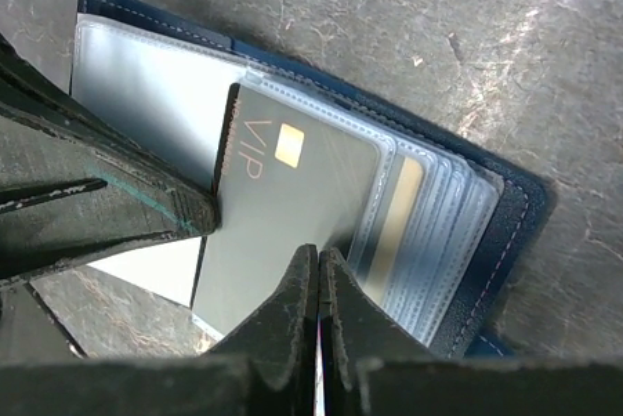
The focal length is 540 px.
### Is the dark card seen at x=296, y=176 left or right of the gripper, and by how much, in millimeters?
6 millimeters to the left

### Measure how far the card holder seen at x=524, y=206 is from the gripper's fingertips. In millimeters, please.
Roughly 56 millimeters

### Along the gripper's pointing direction, would the dark card seen at x=296, y=176 lie beyond a 10 millimeters advance?
Yes

